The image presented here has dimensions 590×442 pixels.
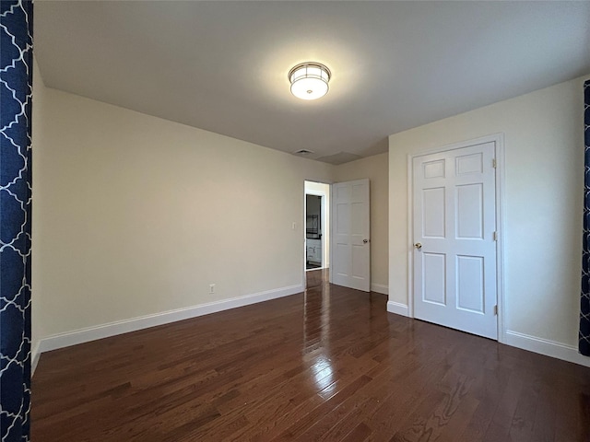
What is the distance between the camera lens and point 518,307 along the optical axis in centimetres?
246

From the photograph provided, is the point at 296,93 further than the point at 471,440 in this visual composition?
Yes

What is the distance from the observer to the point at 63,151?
245cm

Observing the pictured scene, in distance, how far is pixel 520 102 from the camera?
246 centimetres

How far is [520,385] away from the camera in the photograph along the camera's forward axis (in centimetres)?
187

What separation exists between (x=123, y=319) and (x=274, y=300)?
2.06m

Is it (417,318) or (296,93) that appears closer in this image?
(296,93)

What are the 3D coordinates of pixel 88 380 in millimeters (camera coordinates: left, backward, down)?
(1614, -1918, 1253)

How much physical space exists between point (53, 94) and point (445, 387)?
14.2ft

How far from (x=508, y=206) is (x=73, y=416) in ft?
13.1

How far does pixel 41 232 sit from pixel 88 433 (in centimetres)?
186

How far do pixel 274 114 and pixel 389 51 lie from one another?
1.45 m

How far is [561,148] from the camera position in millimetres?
2252

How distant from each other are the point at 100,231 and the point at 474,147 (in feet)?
13.9

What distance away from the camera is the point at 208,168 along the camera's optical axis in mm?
3471

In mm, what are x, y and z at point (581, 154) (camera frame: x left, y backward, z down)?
(-2530, -2164, -591)

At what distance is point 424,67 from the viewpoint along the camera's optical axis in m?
2.00

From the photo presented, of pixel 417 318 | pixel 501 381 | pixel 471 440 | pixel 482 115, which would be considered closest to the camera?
pixel 471 440

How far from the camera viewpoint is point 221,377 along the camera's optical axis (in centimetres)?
197

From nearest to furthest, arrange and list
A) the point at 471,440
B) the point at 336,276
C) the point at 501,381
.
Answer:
the point at 471,440 → the point at 501,381 → the point at 336,276

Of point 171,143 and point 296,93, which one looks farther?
point 171,143

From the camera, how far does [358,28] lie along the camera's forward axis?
1.62m

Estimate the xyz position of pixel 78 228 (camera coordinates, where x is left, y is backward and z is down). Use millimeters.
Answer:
(2217, -2512, 80)
